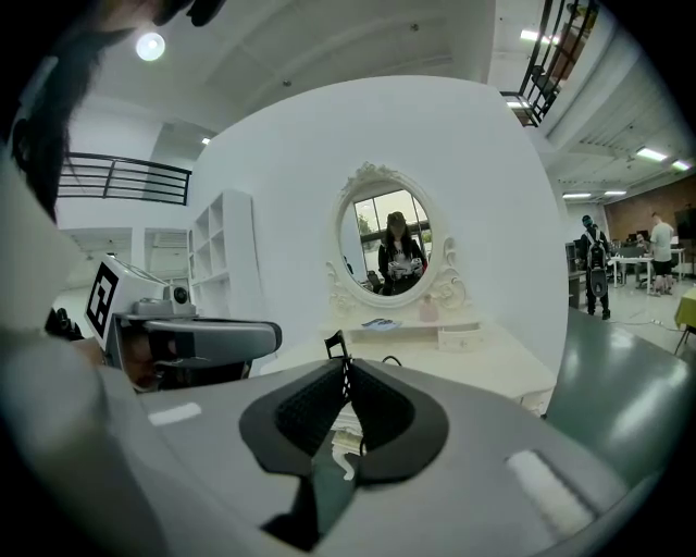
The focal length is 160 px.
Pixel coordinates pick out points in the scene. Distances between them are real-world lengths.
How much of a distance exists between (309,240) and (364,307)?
1.646ft

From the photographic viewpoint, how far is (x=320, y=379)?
3.33 inches

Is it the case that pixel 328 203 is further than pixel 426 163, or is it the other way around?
pixel 328 203

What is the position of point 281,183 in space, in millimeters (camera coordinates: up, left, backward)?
(668, 478, -1036)

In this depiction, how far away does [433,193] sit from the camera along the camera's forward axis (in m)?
0.623

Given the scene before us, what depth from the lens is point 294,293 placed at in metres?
1.044

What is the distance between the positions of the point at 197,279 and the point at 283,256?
105.5 cm

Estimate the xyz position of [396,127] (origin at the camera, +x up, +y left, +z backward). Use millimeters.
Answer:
(754, -245, -646)

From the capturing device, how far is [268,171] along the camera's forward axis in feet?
3.604

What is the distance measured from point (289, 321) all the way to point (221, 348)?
1.069m

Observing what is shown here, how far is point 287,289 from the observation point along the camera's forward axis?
107.1cm

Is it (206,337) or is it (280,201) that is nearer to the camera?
(206,337)

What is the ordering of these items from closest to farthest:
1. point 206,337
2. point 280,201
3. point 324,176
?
point 206,337 < point 324,176 < point 280,201

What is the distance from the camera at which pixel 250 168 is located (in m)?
1.209

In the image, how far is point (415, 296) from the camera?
2.263ft

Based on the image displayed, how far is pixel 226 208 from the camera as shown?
3.287ft

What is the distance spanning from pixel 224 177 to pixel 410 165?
1.943 m

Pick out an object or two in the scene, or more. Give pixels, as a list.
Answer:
- oval mirror (393, 251)
